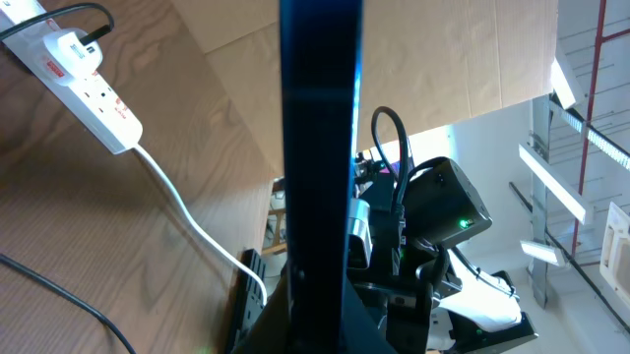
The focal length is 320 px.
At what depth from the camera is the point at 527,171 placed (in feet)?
13.363

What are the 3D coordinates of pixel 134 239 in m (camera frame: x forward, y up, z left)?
(0.419, -0.082, 0.241)

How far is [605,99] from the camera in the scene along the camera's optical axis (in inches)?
120.48

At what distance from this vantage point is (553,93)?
3.321m

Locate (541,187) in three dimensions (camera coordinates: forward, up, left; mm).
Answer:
(4040, -128, -2862)

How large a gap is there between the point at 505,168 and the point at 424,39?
157.29 inches

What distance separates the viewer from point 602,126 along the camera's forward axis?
3.194 m

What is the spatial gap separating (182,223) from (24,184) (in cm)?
22.8

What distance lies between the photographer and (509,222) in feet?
14.854

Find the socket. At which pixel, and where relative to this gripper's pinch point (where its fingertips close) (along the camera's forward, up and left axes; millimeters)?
(88, 80), offset (297, 154, 283)

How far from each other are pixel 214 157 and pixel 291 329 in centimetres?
65.2

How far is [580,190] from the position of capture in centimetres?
368.1

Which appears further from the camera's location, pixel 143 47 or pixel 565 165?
pixel 565 165

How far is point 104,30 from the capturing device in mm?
357

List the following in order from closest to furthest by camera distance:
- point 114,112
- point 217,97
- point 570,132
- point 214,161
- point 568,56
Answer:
point 114,112 → point 214,161 → point 217,97 → point 568,56 → point 570,132

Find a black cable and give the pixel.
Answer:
(59, 290)

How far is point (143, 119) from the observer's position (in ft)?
1.658

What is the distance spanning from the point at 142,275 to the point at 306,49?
456 mm

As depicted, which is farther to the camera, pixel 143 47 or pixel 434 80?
pixel 434 80
